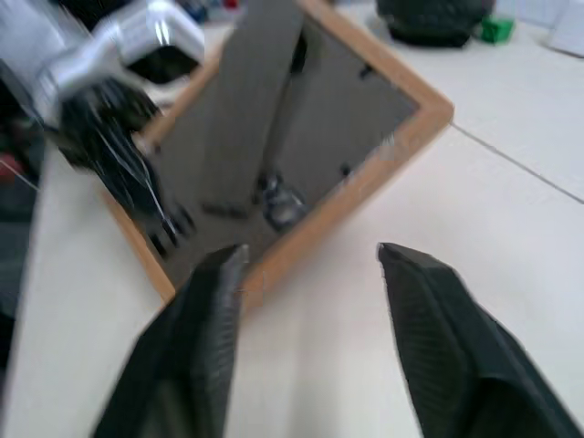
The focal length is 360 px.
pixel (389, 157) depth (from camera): 15.2 centimeters
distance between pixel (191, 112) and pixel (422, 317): 18.1 centimeters
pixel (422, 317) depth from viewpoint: 7.2 centimeters
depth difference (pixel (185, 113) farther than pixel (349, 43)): 3.9 centimeters
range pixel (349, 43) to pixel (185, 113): 10.1 centimeters
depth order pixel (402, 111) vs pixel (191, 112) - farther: Pixel (191, 112)
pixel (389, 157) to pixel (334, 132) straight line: 2.9 centimeters
